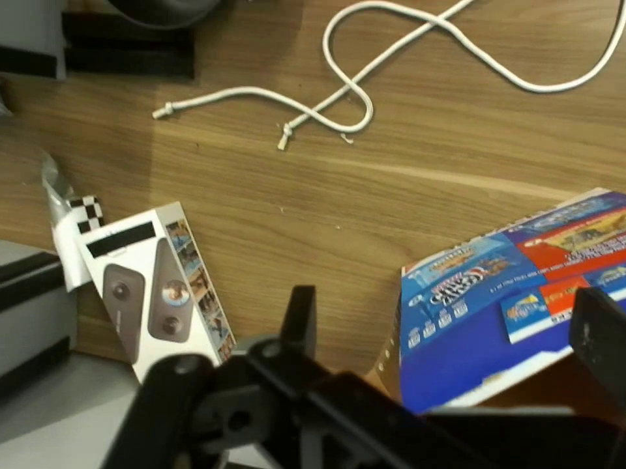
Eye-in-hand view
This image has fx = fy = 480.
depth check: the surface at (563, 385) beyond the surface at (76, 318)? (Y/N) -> N
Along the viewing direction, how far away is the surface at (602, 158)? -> about 49.5 cm
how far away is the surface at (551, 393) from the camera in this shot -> about 48.4 cm
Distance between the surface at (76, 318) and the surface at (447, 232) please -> about 49.7 cm
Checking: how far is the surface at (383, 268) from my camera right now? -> about 57.7 cm
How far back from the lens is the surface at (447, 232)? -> about 55.0 cm
